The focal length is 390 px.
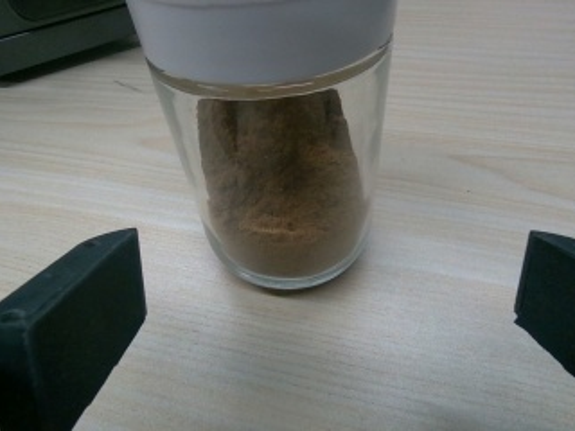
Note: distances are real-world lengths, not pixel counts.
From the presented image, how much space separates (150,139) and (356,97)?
14.4 cm

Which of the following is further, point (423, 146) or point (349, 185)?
point (423, 146)

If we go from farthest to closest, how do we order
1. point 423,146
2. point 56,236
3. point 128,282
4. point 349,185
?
point 423,146
point 56,236
point 349,185
point 128,282

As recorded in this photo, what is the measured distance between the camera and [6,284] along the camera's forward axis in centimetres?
14.0

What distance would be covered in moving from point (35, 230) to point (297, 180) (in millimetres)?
124

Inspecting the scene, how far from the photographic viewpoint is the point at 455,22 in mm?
280

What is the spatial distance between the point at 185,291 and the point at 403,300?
0.236ft

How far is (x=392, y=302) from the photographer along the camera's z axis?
4.90 inches

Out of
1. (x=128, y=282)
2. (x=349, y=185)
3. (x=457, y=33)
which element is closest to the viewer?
(x=128, y=282)

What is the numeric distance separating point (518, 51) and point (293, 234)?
22.6cm

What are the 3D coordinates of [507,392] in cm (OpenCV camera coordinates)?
(5.9, 4.8, 10.3)

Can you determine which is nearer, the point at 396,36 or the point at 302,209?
the point at 302,209

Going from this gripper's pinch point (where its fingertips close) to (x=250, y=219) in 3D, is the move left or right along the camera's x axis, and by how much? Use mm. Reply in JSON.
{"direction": "left", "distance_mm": 20}

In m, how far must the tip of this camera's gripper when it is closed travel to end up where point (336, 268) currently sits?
0.014

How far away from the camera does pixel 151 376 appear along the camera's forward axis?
0.371ft

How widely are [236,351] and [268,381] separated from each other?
1.4cm

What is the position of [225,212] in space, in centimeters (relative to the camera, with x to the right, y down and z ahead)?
(-1.7, -0.1, 10.5)

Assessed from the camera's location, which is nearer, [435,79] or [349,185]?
[349,185]

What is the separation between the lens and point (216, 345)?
0.119 metres

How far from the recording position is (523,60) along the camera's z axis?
0.234 meters

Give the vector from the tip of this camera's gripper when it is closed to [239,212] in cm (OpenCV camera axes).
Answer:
(-2.3, -0.7, -1.0)

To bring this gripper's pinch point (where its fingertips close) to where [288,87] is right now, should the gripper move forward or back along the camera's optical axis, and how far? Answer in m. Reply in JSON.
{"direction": "back", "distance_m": 0.036}

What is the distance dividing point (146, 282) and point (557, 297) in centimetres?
11.9

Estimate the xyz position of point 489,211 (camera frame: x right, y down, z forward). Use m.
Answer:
(0.078, -0.002, 0.149)

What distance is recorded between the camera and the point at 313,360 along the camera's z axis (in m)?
0.113

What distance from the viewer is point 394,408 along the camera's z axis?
0.336ft

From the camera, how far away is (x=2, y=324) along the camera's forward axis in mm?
53
